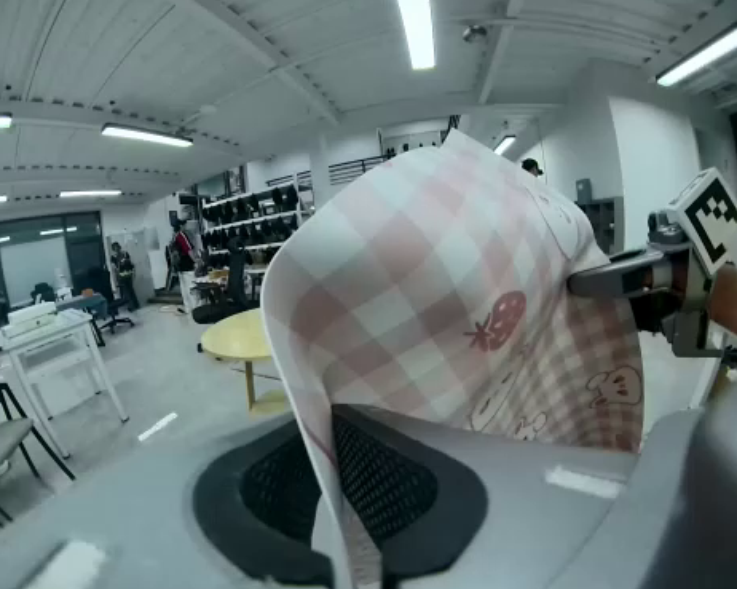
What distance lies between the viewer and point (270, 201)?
352.4 centimetres

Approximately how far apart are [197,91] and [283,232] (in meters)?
2.254

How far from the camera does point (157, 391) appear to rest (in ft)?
5.088

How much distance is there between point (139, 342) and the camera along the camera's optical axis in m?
2.473

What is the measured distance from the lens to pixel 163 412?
4.381 feet

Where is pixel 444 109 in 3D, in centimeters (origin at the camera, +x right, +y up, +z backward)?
(118.8, 264.3, -297.0)

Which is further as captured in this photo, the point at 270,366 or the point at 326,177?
the point at 326,177

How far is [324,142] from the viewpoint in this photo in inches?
136.94

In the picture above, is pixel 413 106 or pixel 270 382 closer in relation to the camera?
pixel 270 382

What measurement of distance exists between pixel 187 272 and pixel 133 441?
2.923 m

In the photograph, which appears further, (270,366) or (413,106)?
(413,106)

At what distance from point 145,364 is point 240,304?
1.339 meters

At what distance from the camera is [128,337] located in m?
2.584

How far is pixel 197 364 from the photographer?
2.064m

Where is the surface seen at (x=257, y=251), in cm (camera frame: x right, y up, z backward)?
(-187.6, 74.5, -377.6)

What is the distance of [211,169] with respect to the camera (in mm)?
4123

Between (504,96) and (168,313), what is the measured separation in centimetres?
679.2

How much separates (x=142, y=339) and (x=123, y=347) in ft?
1.048

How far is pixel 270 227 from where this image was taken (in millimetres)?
3488

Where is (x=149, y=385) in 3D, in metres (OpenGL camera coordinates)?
(-2.018, -0.891, -1.618)

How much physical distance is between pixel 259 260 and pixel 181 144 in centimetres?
221.3
